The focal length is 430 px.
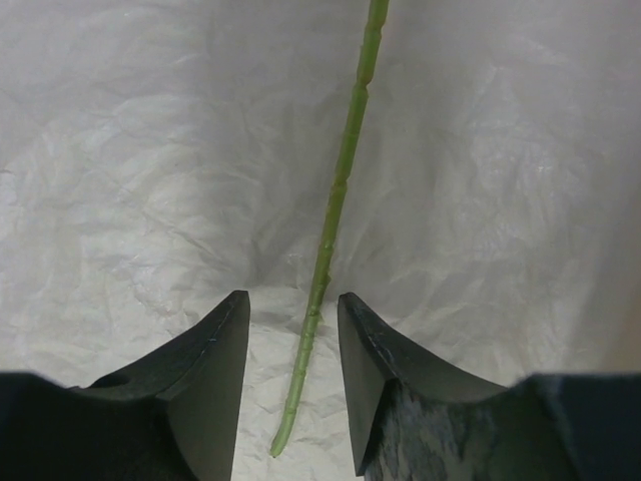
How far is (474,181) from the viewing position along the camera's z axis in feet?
0.428

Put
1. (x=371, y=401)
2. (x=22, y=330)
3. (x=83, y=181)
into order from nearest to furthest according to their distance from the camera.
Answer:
1. (x=371, y=401)
2. (x=83, y=181)
3. (x=22, y=330)

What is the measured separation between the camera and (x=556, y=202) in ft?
0.425

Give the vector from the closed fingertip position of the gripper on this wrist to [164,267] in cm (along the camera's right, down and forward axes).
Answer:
(-4.5, -1.1, 0.1)

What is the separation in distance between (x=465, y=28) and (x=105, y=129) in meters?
0.109

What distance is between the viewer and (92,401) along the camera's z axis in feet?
0.137

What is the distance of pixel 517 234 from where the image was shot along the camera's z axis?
0.135 meters

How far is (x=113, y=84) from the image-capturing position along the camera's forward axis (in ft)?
0.417

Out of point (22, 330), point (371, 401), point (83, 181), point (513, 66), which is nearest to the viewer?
point (371, 401)

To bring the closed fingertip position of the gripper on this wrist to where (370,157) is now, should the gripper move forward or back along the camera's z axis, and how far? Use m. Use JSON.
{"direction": "back", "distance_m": 0.018}

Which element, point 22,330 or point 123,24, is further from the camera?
point 22,330

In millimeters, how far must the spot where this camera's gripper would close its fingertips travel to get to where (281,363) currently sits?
28

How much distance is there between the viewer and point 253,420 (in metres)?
0.172

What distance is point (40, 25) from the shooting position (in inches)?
4.79

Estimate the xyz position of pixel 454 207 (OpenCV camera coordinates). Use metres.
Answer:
(0.040, -0.010, 0.134)

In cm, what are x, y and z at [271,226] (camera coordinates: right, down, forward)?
(-1.6, -0.4, 14.1)

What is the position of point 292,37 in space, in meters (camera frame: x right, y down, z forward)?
(-0.008, -0.056, 0.119)

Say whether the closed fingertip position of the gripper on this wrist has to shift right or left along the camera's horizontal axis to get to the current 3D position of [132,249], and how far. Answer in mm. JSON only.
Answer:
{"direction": "left", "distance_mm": 56}

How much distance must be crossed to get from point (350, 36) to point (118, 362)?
5.68 inches

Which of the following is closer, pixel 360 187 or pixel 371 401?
pixel 371 401

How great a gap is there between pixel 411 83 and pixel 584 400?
10.4cm

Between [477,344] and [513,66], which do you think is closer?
[513,66]

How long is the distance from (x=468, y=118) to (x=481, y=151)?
0.010 metres

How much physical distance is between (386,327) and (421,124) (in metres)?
0.059

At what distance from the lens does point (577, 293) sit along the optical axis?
0.135 metres

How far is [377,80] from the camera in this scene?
122 millimetres

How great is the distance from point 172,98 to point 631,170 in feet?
0.431
